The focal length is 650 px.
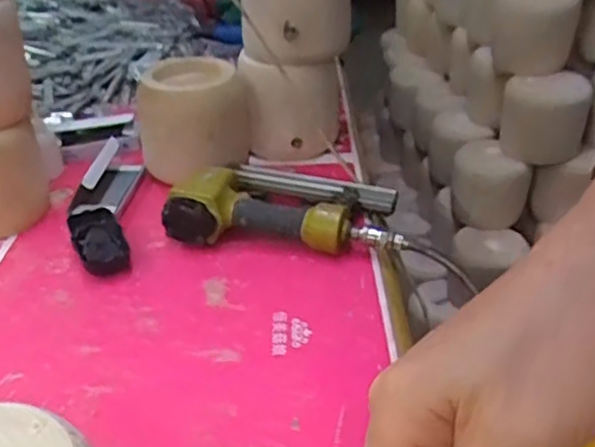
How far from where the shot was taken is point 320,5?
0.740 metres

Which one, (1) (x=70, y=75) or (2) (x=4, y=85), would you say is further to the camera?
(1) (x=70, y=75)

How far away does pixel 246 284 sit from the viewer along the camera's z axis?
0.659 meters

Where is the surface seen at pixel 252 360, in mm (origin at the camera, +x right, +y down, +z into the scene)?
(-40, 121, 567)

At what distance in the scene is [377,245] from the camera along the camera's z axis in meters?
0.679

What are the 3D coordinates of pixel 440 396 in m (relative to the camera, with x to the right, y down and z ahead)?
(0.042, 0.051, 0.193)

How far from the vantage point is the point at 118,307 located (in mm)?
626

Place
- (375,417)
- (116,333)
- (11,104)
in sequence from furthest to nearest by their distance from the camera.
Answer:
(11,104) > (116,333) > (375,417)

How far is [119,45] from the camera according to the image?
3.753ft

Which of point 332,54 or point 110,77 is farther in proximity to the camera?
point 110,77

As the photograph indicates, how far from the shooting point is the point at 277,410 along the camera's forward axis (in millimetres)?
518

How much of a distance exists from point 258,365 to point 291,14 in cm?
41.1

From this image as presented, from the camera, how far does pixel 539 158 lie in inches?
60.16

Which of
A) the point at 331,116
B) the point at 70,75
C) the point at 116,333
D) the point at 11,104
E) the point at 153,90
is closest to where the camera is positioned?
the point at 116,333

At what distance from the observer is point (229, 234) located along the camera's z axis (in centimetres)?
70.7

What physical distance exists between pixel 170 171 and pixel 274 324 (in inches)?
12.24

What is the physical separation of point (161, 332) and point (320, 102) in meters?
0.389

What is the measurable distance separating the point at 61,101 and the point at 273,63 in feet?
1.478

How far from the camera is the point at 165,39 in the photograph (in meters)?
1.174

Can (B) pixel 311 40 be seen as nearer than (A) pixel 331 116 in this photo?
Yes

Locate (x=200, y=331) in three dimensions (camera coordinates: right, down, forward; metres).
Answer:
(-0.092, 0.102, 0.603)

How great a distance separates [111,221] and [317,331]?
0.876ft

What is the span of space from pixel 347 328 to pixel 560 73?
0.690 m
